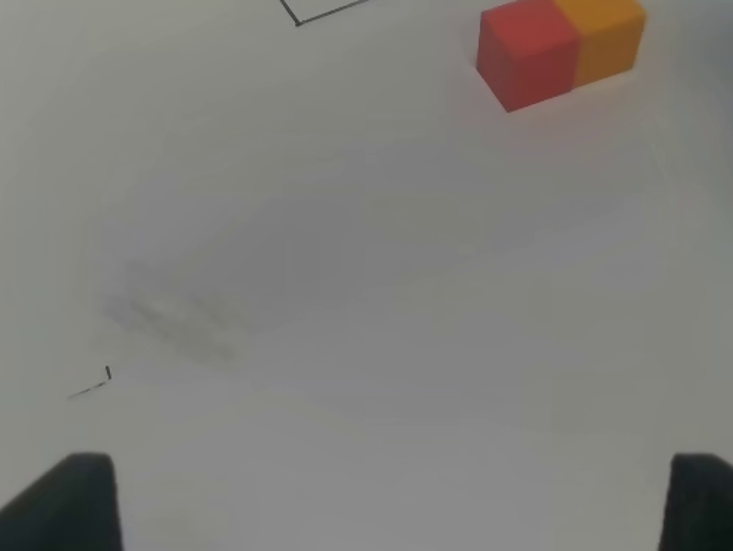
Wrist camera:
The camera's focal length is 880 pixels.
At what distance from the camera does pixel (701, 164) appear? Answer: The estimated depth of pixel (701, 164) from the camera is 40.4 cm.
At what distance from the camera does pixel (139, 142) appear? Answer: The estimated depth of pixel (139, 142) from the camera is 43.5 cm.
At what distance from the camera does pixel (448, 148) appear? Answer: The estimated depth of pixel (448, 148) from the camera is 42.0 cm.
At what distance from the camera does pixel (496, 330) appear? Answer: The estimated depth of pixel (496, 330) from the camera is 36.3 cm.
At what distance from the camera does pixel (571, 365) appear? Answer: The estimated depth of pixel (571, 365) from the camera is 35.3 cm.
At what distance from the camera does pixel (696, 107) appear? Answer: The estimated depth of pixel (696, 107) from the camera is 42.3 cm.
